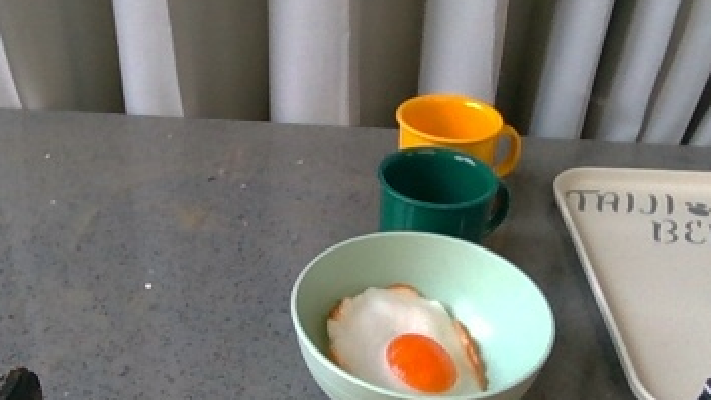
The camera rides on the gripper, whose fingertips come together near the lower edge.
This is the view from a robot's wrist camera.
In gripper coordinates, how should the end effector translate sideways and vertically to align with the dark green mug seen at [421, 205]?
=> Shift 69mm to the right and 154mm down.
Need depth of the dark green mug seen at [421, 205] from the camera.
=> Close to 470mm.
